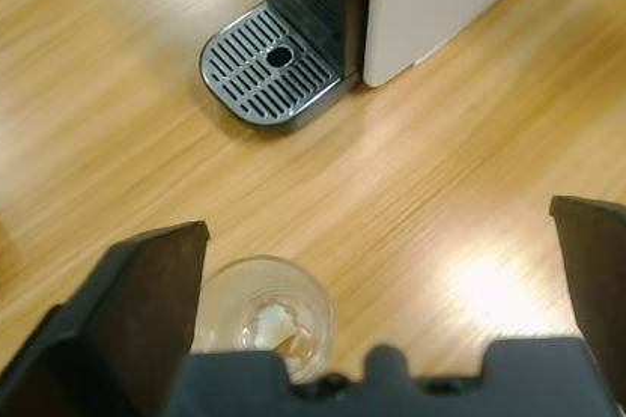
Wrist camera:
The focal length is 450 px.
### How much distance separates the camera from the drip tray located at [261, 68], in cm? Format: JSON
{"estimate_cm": 31.0}

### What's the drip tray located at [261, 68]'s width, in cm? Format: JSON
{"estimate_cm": 8.7}

